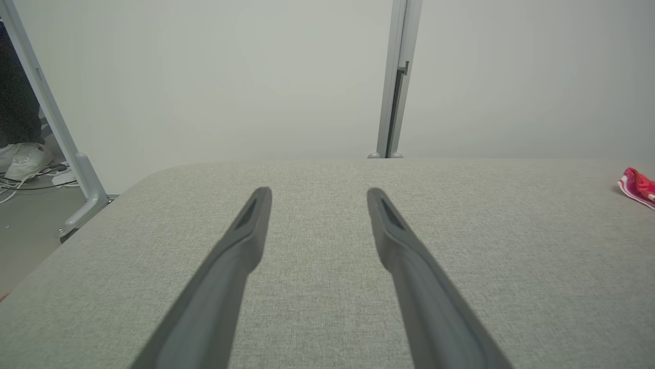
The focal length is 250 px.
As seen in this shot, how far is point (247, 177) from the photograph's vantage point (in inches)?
16.37

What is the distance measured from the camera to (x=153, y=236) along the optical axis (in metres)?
0.293

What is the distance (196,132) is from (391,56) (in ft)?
2.007

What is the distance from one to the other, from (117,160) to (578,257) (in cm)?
114.3

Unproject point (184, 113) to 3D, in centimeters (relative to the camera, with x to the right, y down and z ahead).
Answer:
(-42.4, -18.8, 74.1)

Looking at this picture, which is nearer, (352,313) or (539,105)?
(352,313)

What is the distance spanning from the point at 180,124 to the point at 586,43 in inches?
45.01

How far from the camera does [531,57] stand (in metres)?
0.632

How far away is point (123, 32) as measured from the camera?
632 mm

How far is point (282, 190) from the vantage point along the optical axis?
0.370 m

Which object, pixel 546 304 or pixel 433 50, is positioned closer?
pixel 546 304

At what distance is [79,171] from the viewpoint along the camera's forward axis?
2.802 feet

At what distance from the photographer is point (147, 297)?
222 mm

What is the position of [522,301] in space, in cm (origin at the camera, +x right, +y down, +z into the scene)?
(16.9, 10.9, 20.9)

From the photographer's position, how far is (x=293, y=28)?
621mm

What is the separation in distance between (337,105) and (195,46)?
40.8 centimetres
